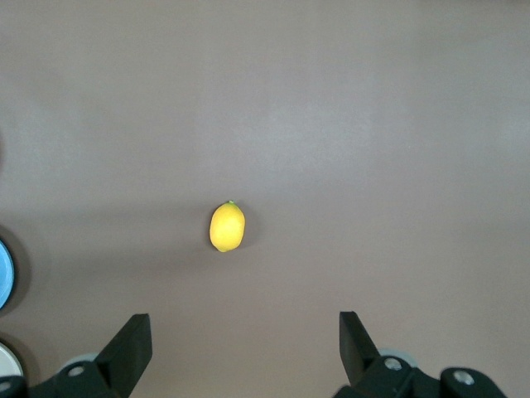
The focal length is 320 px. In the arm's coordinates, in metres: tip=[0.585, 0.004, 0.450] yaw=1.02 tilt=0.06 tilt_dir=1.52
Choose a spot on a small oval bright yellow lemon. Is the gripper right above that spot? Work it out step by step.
Small oval bright yellow lemon: pixel (227, 227)
Going straight down, the gripper lands at: (247, 211)
Gap right in the image ≈ -0.035 m
Gap up in the image ≈ -0.020 m
Image right, in the arm's axes = (cos(yaw), sin(yaw)) = (cos(1.02), sin(1.02)) = (0.523, 0.852)
Image up, in the arm's axes = (-sin(yaw), cos(yaw)) = (-0.852, 0.523)
Move = gap right × image right + gap up × image up = -0.035 × (0.523, 0.852) + (-0.020) × (-0.852, 0.523) = (-0.001, -0.040) m
Target = tip + move = (0.585, 0.004) + (-0.001, -0.040) = (0.584, -0.036) m
Length of the move = √((-0.001)² + (-0.040)²) = 0.040 m
Lined up (within 0.02 m)? 0.040 ≥ 0.02, so no
